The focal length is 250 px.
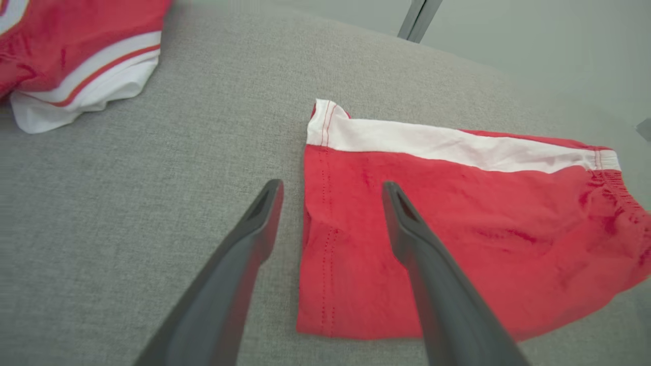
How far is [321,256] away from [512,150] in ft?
0.688

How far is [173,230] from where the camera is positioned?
14.5 cm

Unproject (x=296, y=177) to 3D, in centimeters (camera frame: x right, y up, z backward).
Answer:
(-2.0, -0.2, -18.3)

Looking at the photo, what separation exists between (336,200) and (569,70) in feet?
3.389

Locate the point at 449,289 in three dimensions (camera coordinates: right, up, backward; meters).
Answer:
(0.032, -0.029, -0.062)

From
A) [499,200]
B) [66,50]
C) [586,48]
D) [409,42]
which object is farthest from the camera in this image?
[586,48]

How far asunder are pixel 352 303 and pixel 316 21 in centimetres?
34.1

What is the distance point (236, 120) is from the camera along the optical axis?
197 mm

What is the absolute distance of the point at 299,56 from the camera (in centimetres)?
26.9

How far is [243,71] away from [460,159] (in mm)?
213

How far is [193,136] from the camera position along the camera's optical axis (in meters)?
0.181

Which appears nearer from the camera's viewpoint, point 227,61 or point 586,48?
point 227,61

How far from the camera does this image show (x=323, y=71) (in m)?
0.262

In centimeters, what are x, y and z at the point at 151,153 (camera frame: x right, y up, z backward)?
(-11.7, 1.5, -16.6)

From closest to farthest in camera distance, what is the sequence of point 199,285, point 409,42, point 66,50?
point 199,285, point 66,50, point 409,42

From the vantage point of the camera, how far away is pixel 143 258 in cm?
13.5

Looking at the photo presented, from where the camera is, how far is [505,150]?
0.229 m

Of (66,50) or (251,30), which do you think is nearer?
(66,50)

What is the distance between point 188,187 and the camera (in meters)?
0.160

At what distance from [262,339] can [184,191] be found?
10.0 centimetres

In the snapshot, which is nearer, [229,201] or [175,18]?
[229,201]

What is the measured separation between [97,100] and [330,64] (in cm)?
20.8

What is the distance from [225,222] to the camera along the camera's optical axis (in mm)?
154
